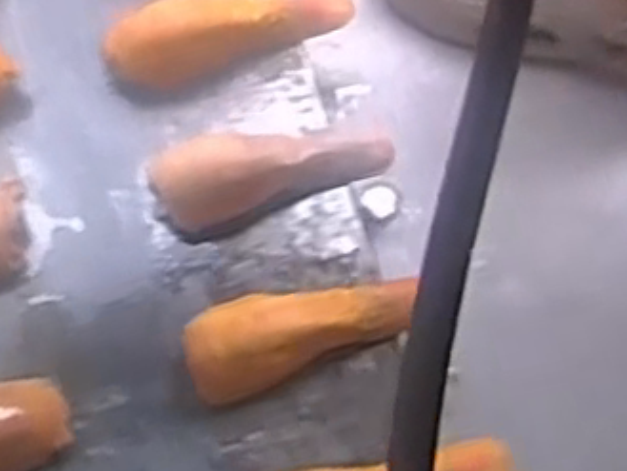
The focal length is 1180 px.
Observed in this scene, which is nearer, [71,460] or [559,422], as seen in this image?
[71,460]

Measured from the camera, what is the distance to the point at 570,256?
2.461 ft

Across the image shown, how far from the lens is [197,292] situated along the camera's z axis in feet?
2.088

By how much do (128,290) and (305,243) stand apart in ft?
0.429

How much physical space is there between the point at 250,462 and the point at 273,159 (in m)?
0.155

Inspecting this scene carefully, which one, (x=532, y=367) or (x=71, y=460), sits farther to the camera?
(x=532, y=367)

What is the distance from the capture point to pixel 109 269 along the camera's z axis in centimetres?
64.7

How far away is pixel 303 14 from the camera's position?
681 millimetres

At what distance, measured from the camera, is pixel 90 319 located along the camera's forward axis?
2.081 feet

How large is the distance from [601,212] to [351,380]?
227mm

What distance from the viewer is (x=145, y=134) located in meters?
0.667

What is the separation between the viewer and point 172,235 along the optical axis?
0.648 meters

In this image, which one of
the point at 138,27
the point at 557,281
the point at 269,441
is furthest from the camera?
the point at 557,281

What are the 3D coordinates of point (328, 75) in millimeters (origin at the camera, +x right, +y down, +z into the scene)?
(10, -102, 749)

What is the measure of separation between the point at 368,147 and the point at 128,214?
0.137m

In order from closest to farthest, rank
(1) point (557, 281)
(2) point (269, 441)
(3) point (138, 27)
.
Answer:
(2) point (269, 441) → (3) point (138, 27) → (1) point (557, 281)

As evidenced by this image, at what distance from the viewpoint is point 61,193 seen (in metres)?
0.661

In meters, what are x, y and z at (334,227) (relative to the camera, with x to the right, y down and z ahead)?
(0.013, -0.005, 0.734)

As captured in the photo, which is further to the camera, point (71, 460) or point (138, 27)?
point (138, 27)

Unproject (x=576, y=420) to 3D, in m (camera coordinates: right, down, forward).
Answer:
(0.157, 0.110, 0.707)

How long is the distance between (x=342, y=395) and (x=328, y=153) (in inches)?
5.07

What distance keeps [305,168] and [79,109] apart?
0.138 metres

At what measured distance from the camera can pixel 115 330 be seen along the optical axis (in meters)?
0.629
